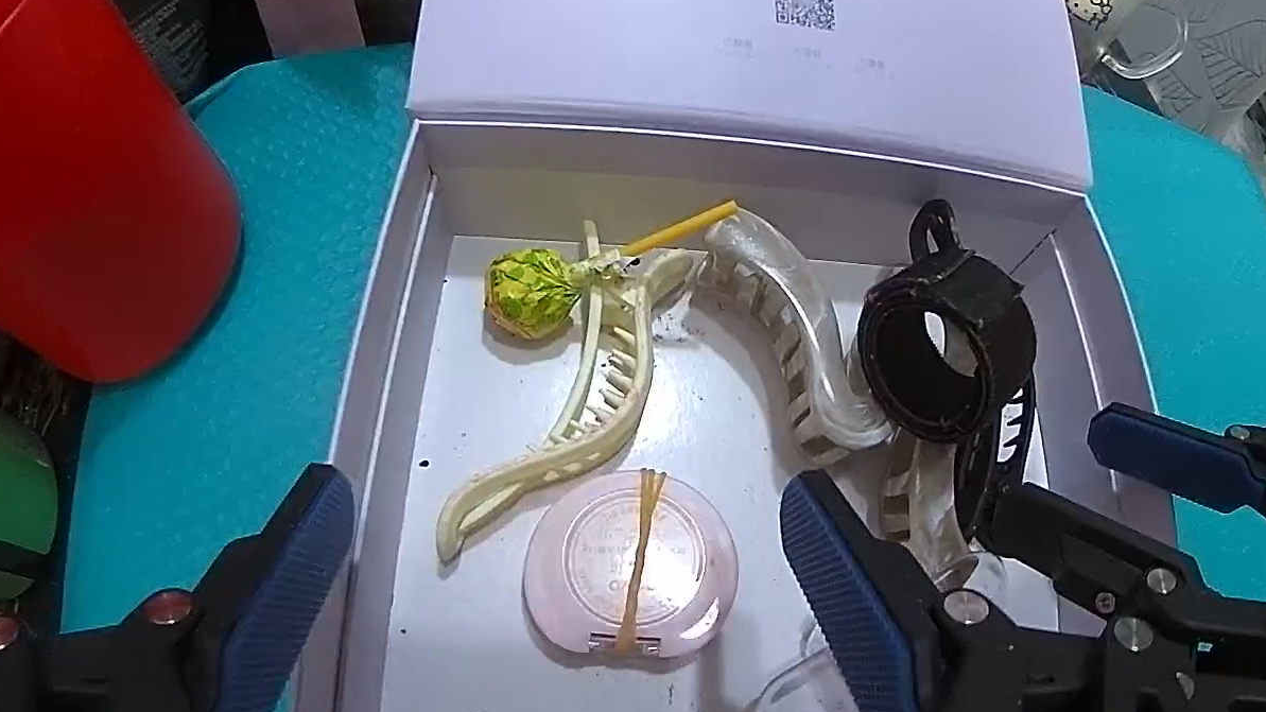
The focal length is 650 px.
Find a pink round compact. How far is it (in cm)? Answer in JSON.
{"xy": [617, 576], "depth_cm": 15.4}
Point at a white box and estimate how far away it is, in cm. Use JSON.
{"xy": [375, 385], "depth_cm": 15.1}
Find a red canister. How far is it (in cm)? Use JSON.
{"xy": [22, 133], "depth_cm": 11.6}
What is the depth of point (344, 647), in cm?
12.7
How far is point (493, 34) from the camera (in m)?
0.169
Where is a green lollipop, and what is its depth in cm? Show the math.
Position in the image: (524, 295)
Edge pixels: (484, 292), (580, 296)
Size in pixels = sqrt((580 - 484)**2 + (296 - 292)**2) = 96 px
Real size ~ 2.7 cm
Distance = focal length * real size / size in pixels = 650 * 2.7 / 96 = 18.3 cm
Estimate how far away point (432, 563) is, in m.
0.165
